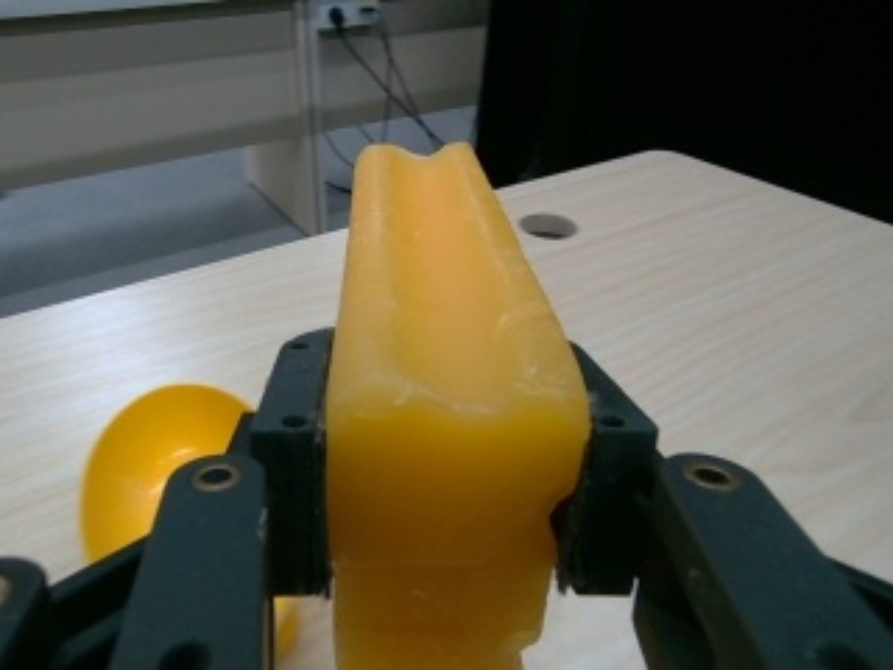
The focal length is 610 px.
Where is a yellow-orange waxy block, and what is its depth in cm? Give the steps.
Location: (456, 411)
Endpoints: (325, 407), (587, 407)
Apparent span = 587 - 325 = 262 px
Real span ≈ 3.1 cm
Distance = focal length × real span / apparent span = 610 × 3.1 / 262 = 7.2 cm
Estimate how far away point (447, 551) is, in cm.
7.6
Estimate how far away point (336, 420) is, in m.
0.07
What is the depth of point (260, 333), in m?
0.40
